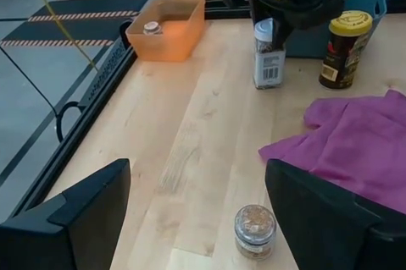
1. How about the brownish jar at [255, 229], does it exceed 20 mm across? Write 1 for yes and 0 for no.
1
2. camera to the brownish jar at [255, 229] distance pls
258 mm
